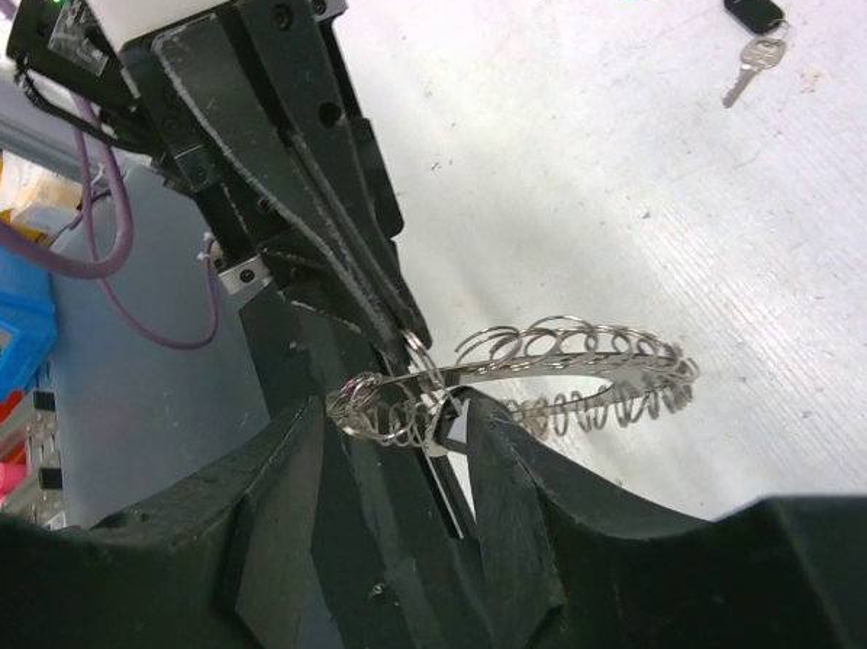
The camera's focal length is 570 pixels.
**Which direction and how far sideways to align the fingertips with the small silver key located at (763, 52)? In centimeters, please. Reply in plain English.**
Measured sideways from the fingers, the position of the small silver key located at (763, 52) is 25.1cm right.

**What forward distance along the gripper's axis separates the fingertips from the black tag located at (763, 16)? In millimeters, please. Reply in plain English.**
In the gripper's forward direction, the gap from the tips to the black tag located at (763, 16) measures 342mm.

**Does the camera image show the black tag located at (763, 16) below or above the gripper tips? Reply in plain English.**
The black tag located at (763, 16) appears above the gripper tips in the camera image.

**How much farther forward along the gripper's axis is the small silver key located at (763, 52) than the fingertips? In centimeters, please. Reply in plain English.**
The along-axis distance from the fingertips to the small silver key located at (763, 52) works out to 32.0cm.

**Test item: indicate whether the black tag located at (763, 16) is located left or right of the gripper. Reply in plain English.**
The black tag located at (763, 16) is positioned to the gripper's right.

